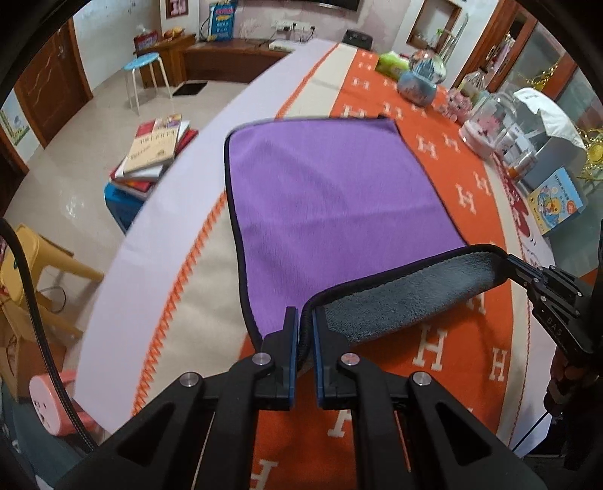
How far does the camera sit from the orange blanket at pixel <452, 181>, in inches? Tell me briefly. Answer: 13.0 inches.
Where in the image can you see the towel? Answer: <324, 189>
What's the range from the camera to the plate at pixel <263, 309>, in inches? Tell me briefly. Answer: I can't answer that: there isn't a plate in the photo.
